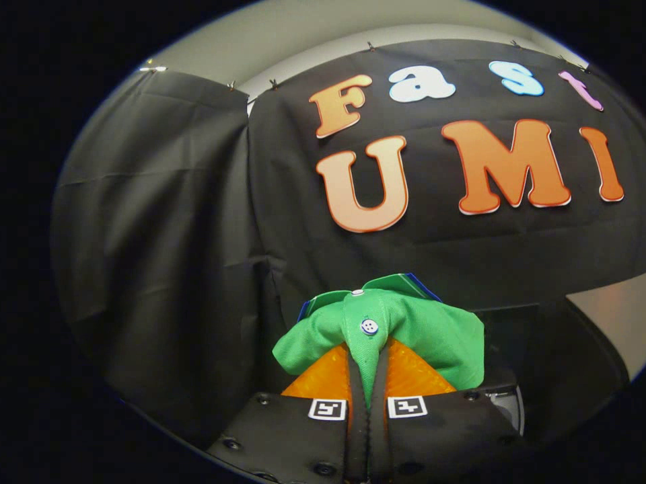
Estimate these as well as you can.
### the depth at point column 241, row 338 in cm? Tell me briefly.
Point column 241, row 338 sits about 74.3 centimeters away.

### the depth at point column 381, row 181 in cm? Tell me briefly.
Point column 381, row 181 sits about 67.4 centimeters away.

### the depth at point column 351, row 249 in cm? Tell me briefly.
Point column 351, row 249 sits about 77.7 centimeters away.

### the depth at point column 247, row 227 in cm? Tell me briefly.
Point column 247, row 227 sits about 86.7 centimeters away.

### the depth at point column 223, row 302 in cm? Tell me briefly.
Point column 223, row 302 sits about 74.3 centimeters away.

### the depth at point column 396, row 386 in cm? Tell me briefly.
Point column 396, row 386 sits about 7.8 centimeters away.

